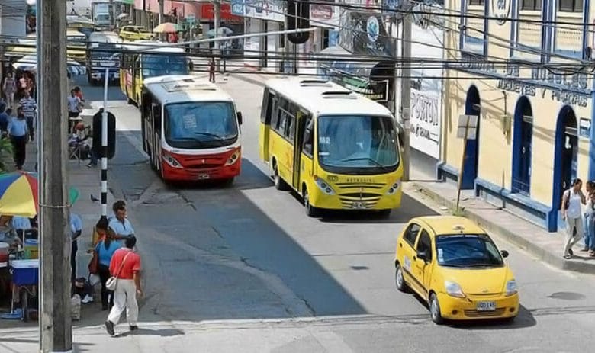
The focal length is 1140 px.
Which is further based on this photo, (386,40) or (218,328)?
(386,40)

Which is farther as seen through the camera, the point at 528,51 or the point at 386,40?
the point at 386,40

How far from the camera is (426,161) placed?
3331 cm

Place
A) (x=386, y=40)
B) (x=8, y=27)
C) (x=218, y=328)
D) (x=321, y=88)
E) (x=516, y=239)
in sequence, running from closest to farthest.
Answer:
(x=218, y=328) < (x=516, y=239) < (x=321, y=88) < (x=386, y=40) < (x=8, y=27)

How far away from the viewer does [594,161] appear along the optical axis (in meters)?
23.2

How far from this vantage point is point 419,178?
3247 cm

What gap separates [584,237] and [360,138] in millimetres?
5973

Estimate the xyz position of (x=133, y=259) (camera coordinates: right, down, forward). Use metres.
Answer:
(-2.42, 1.22, 16.73)

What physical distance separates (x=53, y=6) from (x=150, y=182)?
65.3 feet

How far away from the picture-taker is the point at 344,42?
4144 centimetres

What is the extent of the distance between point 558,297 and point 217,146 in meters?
12.4

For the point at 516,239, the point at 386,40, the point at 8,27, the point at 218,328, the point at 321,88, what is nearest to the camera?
the point at 218,328

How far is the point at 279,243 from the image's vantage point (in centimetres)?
2388

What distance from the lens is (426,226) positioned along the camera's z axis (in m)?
19.0

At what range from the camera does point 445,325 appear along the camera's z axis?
699 inches

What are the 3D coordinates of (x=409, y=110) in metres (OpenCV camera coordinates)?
(3.02, -1.77, 30.77)

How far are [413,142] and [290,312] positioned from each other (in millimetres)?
16351

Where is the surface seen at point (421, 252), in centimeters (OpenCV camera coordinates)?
(204, 126, 1875)

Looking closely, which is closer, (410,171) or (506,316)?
(506,316)

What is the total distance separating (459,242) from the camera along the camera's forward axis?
1845 centimetres

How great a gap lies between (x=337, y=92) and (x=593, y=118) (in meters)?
7.17

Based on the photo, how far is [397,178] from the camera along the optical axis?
2620cm

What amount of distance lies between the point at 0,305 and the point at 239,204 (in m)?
10.7
